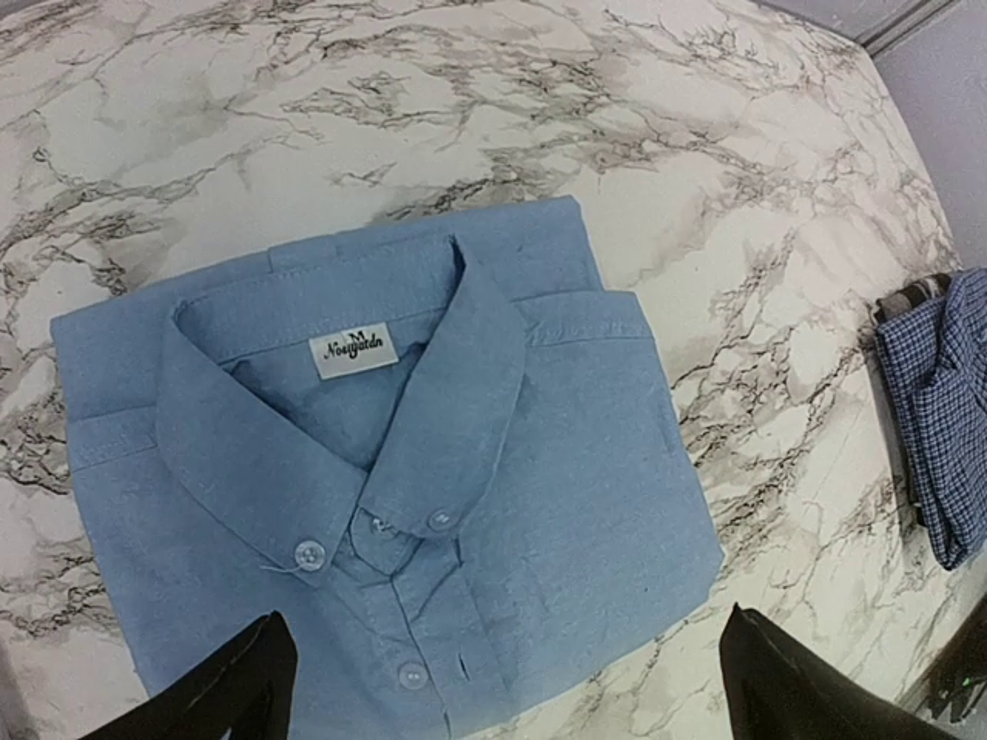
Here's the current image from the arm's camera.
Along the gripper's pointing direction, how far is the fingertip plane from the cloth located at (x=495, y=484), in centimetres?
Roughly 11 cm ahead of the tips.
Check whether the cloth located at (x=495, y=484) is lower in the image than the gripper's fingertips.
Nope.
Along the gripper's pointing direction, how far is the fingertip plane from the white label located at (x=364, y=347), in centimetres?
Roughly 13 cm ahead of the tips.
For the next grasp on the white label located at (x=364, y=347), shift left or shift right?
It's left for the white label located at (x=364, y=347).
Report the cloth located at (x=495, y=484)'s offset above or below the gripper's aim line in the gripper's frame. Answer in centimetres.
Shift 4 cm down.
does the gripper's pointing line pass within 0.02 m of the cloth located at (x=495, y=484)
Nope.
